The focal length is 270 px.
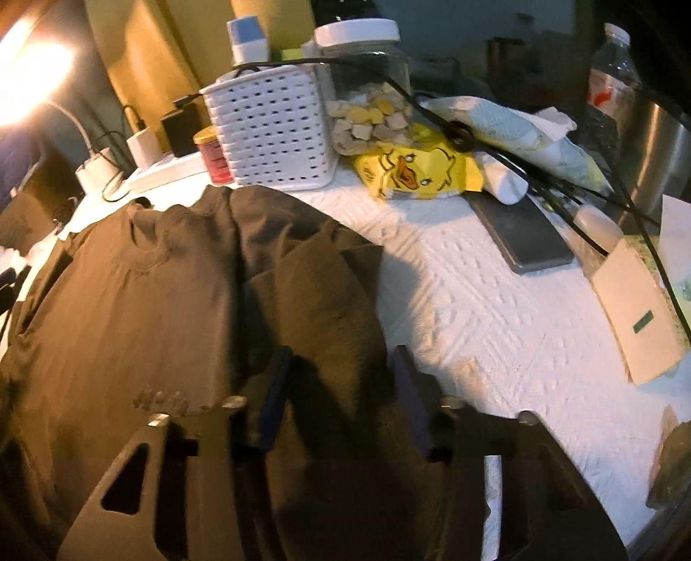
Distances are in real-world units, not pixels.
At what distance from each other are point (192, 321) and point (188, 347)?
0.017 m

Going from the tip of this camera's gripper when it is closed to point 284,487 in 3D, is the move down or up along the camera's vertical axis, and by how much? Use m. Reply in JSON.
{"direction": "down", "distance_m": 0.043}

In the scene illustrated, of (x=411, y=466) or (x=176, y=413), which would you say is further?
(x=176, y=413)

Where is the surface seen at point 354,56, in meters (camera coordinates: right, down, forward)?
(0.010, -0.157, 0.136)

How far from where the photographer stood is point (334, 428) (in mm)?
99

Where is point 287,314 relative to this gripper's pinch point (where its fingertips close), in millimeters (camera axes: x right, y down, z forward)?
(-27, -20, 1)

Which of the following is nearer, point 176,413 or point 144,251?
point 176,413

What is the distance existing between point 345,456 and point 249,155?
0.746 ft

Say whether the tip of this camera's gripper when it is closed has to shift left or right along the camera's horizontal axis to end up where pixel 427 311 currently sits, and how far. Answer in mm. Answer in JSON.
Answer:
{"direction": "right", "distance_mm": 47}

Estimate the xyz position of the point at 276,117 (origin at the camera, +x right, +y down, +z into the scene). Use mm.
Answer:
(-50, -128, 174)

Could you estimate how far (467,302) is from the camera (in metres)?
0.139

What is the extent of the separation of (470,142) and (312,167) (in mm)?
132

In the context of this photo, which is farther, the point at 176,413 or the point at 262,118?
the point at 262,118

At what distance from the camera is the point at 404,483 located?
7.9 cm

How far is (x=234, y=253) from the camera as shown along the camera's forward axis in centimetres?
15.6

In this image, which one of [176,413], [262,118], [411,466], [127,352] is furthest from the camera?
[262,118]

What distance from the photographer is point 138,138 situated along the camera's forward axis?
0.830 feet

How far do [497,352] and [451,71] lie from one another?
49.0 cm

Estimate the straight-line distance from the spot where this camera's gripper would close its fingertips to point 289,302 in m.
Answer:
0.038

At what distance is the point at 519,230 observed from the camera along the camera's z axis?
6.30 inches

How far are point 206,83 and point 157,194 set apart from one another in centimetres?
16.1

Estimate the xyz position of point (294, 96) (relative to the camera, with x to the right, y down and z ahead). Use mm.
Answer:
(-34, -137, 160)

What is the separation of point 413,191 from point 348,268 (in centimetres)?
9.1

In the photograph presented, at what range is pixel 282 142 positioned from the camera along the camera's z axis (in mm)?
194

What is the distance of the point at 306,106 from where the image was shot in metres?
0.168

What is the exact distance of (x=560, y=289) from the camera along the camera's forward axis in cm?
13.2

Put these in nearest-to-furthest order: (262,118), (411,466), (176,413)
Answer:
(411,466)
(176,413)
(262,118)
